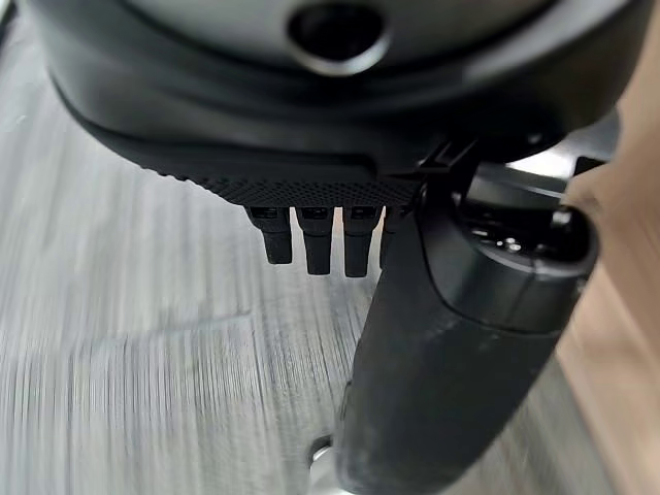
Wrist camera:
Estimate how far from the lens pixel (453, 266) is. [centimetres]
6.3 cm

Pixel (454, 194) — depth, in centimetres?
6.2 cm

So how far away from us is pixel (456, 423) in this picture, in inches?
3.1 in

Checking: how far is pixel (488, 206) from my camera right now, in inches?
2.4 in

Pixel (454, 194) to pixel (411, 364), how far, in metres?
0.041 m

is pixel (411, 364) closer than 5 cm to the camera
No

